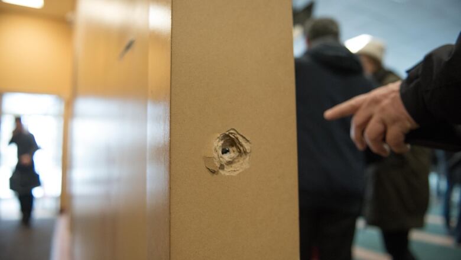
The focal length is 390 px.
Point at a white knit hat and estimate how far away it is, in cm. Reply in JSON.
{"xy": [373, 49], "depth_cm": 257.8}
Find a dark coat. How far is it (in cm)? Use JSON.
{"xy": [324, 136], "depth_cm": 193.3}
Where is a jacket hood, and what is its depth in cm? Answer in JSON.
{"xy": [335, 57], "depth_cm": 197.8}
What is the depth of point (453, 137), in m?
1.34
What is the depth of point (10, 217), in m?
2.27
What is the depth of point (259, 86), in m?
1.08
